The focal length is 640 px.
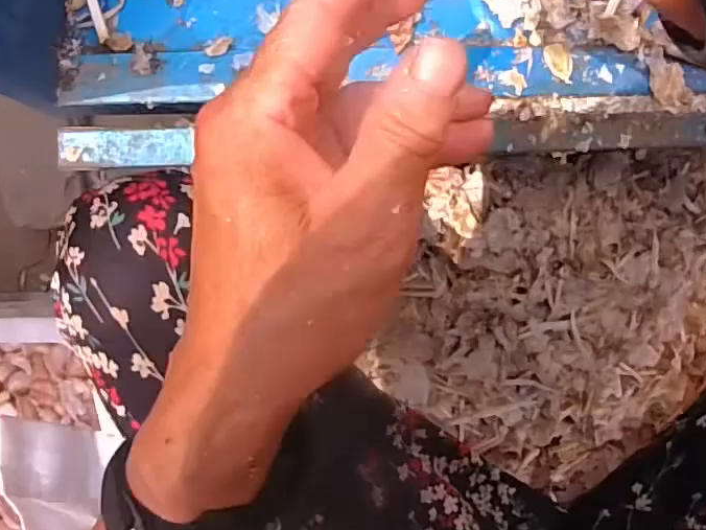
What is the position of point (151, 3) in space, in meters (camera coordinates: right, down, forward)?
(-0.108, -0.132, 0.305)

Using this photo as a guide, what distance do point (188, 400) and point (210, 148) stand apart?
7.2cm

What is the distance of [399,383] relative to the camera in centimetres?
64.2

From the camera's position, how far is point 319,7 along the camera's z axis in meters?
0.172

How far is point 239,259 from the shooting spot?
166mm

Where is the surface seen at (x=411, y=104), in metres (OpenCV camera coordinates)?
(0.016, -0.043, 0.167)

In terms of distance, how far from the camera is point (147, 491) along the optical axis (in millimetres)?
187

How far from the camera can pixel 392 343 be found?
62.1 cm

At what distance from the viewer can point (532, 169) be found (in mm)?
537

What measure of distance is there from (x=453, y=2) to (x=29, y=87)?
0.220m

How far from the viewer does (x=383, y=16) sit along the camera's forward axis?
204 mm

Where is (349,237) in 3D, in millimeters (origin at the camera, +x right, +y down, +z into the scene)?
(-1, -7, 163)

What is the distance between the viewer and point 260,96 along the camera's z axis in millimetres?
164

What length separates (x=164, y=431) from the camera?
0.593ft

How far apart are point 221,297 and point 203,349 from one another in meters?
0.018
